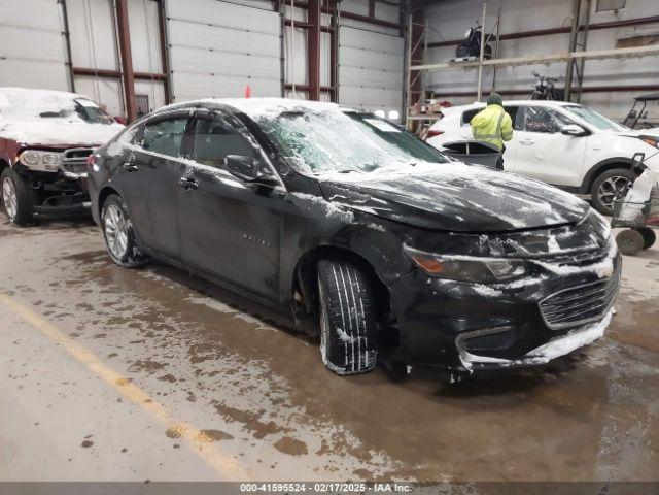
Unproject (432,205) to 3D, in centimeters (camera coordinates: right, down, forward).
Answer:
(48, -19, 234)

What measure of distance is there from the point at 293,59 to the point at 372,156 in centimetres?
1257

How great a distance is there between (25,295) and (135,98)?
8.90m

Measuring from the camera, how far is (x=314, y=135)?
3100 mm

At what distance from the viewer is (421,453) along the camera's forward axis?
81.9 inches

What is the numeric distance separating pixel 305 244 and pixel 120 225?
2383 millimetres

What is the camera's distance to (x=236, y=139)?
122 inches

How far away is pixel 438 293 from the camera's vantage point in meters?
2.18

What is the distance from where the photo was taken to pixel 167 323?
334cm

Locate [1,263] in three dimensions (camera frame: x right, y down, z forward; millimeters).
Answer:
(-3053, 149, 4672)

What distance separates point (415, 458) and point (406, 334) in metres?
0.53

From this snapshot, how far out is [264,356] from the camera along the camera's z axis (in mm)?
2908

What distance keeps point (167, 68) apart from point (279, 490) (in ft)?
39.3

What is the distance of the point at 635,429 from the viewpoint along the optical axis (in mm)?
2230

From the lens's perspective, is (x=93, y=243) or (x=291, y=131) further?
(x=93, y=243)

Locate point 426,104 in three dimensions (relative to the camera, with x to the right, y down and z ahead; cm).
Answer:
(321, -470, 1655)

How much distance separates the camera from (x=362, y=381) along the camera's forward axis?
2.63 meters

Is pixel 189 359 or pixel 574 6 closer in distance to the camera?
pixel 189 359

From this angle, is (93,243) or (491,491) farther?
(93,243)

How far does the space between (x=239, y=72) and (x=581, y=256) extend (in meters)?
12.4

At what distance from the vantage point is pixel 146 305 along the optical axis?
11.9 ft

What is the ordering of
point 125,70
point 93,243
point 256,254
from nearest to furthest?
point 256,254
point 93,243
point 125,70

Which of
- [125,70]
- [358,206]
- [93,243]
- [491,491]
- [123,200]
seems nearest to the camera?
[491,491]
